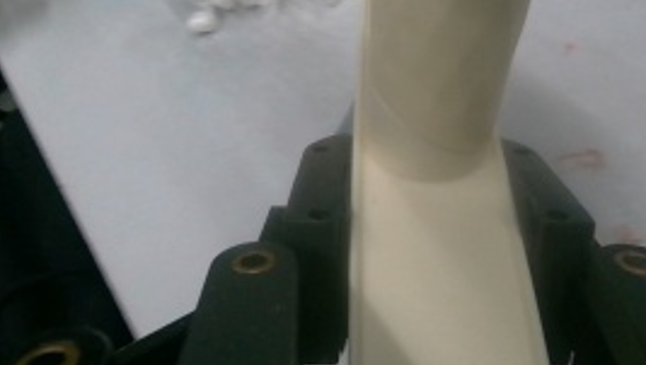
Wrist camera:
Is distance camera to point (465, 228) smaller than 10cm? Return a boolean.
true

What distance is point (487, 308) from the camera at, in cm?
7cm

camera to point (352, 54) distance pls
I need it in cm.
21cm

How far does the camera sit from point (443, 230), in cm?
8cm

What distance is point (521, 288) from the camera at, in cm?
8cm

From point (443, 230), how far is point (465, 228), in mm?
4mm

